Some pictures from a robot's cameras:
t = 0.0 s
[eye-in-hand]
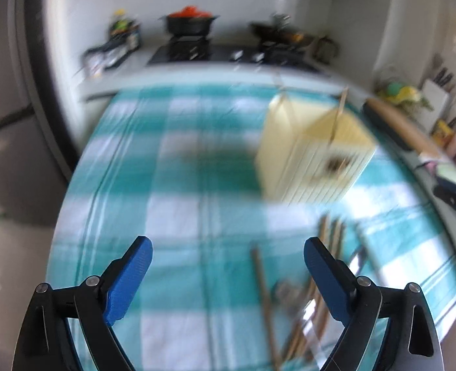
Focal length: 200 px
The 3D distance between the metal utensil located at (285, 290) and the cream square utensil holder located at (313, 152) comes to 17.7 cm.
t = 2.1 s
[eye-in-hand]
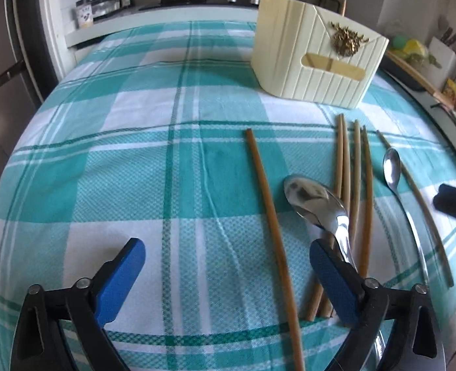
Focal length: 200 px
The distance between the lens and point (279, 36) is 16.8 cm.
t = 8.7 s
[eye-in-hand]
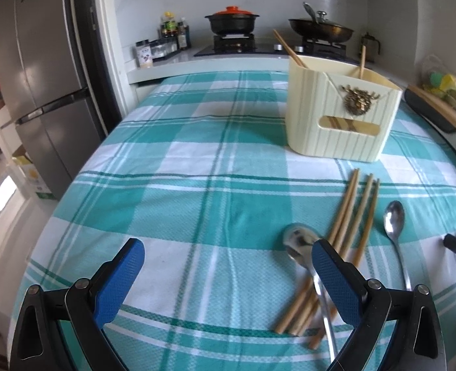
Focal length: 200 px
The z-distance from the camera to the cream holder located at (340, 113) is 21.6 cm.
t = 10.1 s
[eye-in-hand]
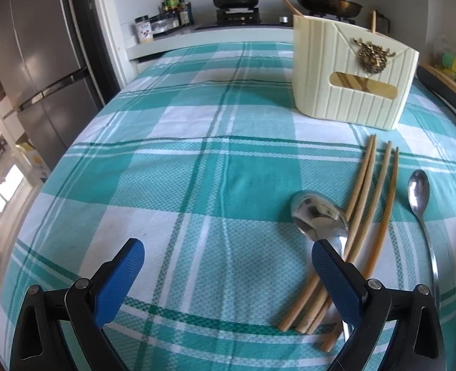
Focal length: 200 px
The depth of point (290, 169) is 17.8 cm.
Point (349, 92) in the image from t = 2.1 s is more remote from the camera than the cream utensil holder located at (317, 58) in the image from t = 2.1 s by 3.5 cm.
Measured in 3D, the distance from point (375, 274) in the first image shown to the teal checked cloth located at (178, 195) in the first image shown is 34.9 cm.
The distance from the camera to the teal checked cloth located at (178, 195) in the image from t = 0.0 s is 30.9 cm.
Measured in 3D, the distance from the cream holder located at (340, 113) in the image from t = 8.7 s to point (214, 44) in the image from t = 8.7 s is 76.7 cm.
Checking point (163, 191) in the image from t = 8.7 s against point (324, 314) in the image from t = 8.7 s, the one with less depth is point (324, 314) in the image from t = 8.7 s.
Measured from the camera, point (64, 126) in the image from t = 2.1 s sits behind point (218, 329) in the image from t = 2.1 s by 8.2 cm.
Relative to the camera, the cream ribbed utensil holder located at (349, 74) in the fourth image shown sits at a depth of 17.3 cm.
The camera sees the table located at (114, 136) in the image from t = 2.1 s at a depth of 16.8 cm.
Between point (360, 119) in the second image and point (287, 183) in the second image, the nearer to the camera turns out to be point (287, 183) in the second image.
